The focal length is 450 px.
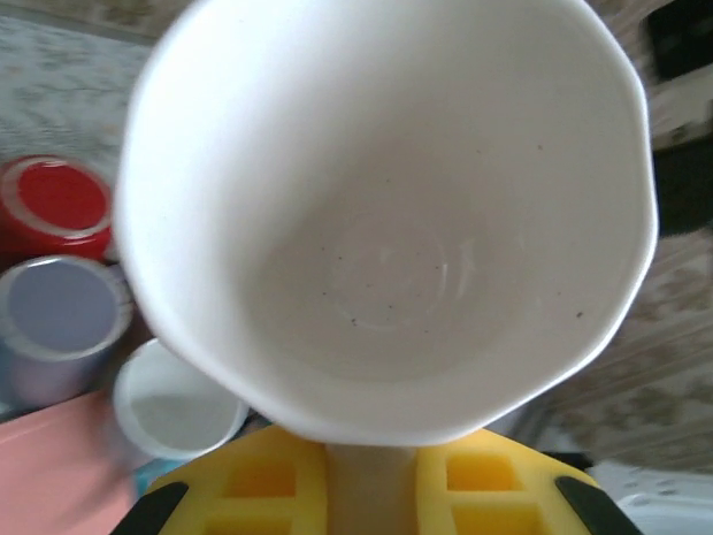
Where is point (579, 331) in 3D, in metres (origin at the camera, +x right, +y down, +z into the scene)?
(0.034, 0.010, 0.067)

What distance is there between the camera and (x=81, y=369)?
0.949ft

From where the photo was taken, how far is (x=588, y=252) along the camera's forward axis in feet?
0.245

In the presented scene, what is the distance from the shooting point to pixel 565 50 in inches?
2.92

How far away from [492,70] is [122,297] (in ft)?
0.991

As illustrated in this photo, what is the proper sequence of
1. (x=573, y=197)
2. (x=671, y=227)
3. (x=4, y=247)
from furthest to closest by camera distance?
(x=4, y=247) → (x=671, y=227) → (x=573, y=197)

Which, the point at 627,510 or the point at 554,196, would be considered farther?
the point at 627,510

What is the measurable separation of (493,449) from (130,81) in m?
0.613

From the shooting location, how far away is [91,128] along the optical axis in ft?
1.550

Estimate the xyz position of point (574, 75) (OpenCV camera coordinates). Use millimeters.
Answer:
(37, -33, 75)

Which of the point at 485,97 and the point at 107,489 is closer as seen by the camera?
the point at 485,97

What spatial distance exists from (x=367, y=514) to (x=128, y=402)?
25.2 cm

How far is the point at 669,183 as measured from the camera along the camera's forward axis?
0.788 feet

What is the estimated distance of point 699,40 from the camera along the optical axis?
23.7 cm

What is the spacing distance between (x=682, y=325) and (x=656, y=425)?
0.560ft

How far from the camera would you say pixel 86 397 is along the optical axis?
0.335 metres

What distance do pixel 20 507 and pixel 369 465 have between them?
1.094 ft

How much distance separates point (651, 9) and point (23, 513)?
861 millimetres

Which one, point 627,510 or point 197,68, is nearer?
point 197,68

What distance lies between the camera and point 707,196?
225 mm

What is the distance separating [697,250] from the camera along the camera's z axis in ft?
2.033

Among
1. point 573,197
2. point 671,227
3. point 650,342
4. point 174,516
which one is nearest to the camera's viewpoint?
point 174,516

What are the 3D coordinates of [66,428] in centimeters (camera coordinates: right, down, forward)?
(-20.9, 11.6, 32.3)
